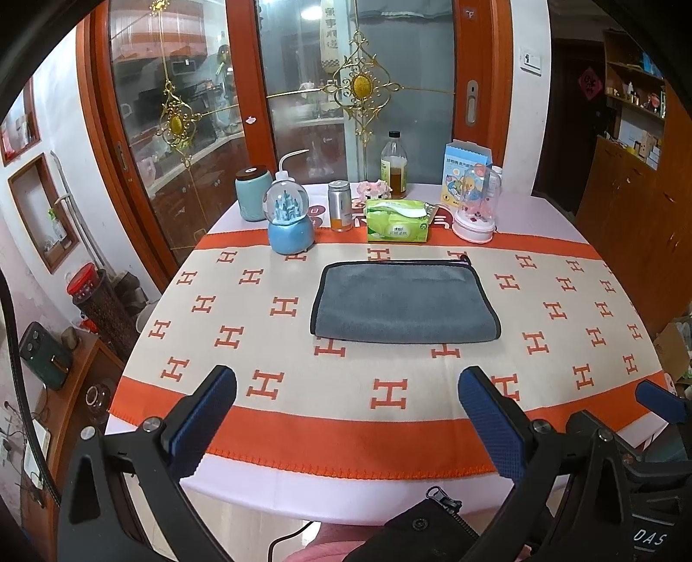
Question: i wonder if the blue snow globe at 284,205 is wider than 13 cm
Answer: no

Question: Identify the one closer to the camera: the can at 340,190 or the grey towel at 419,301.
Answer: the grey towel

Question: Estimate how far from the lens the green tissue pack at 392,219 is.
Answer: 54.0 cm

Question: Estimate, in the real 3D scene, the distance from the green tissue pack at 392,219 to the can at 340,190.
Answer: 13.3 cm

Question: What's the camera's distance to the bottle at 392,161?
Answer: 65.9 cm

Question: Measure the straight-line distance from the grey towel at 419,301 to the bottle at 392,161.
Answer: 43.7 cm

